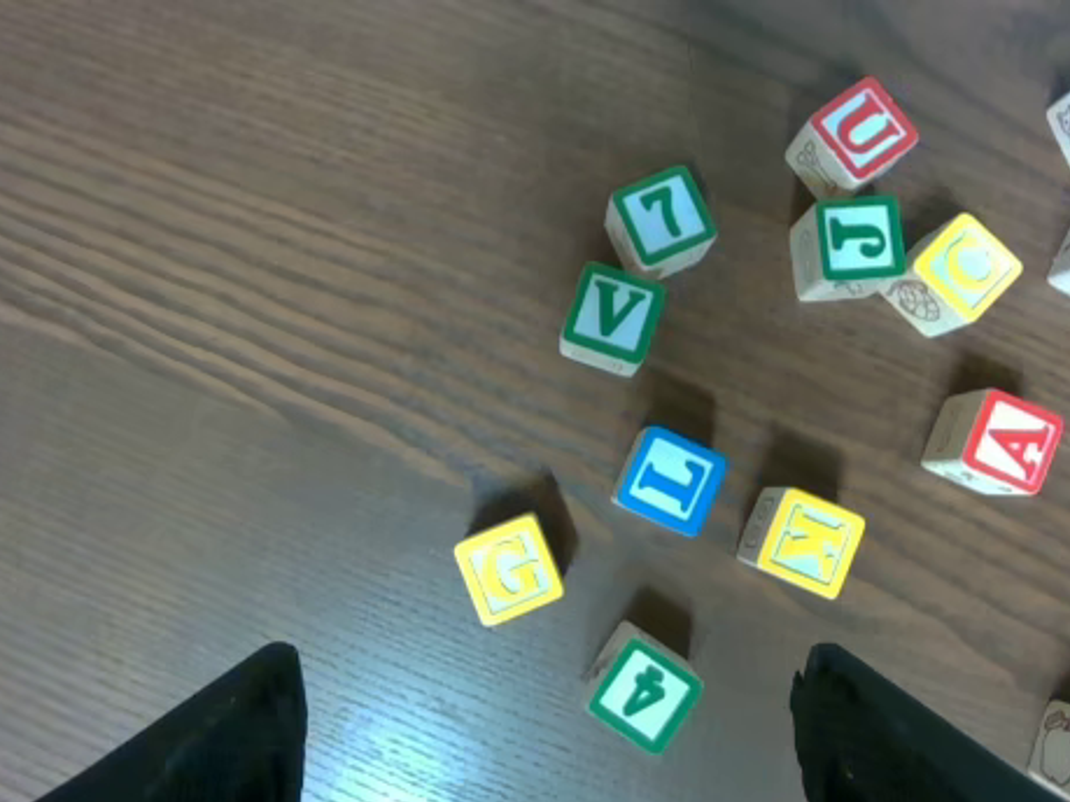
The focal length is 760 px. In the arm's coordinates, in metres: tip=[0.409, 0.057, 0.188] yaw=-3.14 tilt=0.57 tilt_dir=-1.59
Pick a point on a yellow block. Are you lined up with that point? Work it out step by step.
Yellow block: at (509, 572)
Where the gripper would land: (531, 574)
Offset right in the image ≈ -0.007 m
Offset up in the image ≈ 0.001 m
Image right, in the arm's axes = (cos(yaw), sin(yaw)) = (cos(-3.14), sin(-3.14)) = (-1.000, -0.002)
Image up, in the arm's axes = (-sin(yaw), cos(yaw)) = (0.002, -1.000)
Move = offset right × image right + offset up × image up = -0.007 × (-1.000, -0.002) + 0.001 × (0.002, -1.000) = (0.007, -0.001) m
New position = tip + move = (0.409, 0.057) + (0.007, -0.001) = (0.416, 0.056) m
Length of the move = √(0.007² + (-0.001)²) = 0.007 m
Lined up (within 0.02 m)? 0.007 < 0.02, so yes
